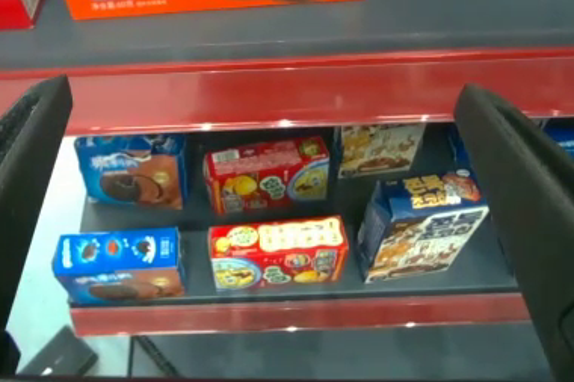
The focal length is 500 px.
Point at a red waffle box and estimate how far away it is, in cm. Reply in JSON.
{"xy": [269, 174], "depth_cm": 57.9}
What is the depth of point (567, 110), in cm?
27.3
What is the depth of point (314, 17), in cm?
27.1
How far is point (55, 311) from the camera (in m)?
1.045
